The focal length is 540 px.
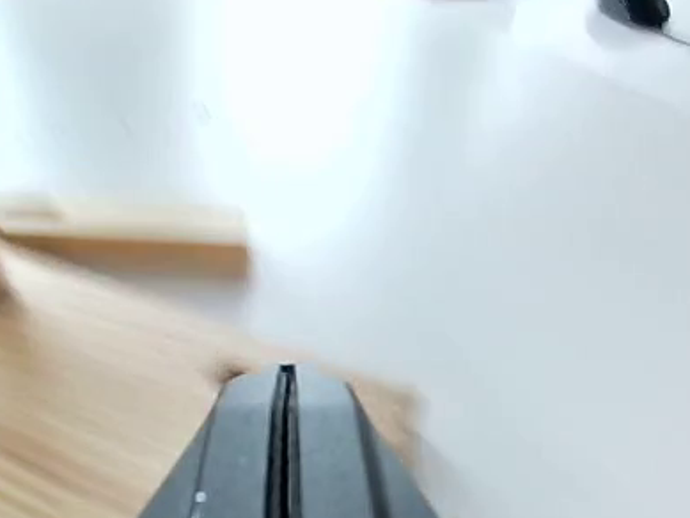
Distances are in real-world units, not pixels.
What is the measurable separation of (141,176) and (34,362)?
0.512 ft

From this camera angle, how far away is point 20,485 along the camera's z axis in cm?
13.1

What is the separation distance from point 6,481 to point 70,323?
0.06m

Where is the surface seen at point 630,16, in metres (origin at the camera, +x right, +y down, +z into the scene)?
(0.308, -0.257, 0.664)

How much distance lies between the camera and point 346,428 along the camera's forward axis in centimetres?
7.2

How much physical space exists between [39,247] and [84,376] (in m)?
0.09

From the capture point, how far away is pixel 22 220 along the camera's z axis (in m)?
0.23

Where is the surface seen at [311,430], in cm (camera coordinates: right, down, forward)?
(-0.5, 2.4, 7.1)

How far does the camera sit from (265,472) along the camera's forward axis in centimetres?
6.5

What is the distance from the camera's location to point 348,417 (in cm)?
7.5

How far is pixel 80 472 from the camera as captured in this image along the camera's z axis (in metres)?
0.14

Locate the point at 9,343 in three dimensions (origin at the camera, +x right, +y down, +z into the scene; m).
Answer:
(-0.112, 0.027, 0.170)

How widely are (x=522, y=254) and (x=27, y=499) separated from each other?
0.24m

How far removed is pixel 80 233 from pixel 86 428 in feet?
0.35

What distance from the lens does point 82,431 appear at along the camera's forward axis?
0.15 metres

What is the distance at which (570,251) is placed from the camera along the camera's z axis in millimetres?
296

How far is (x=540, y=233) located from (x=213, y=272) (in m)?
0.18

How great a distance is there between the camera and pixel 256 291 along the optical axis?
0.24 meters
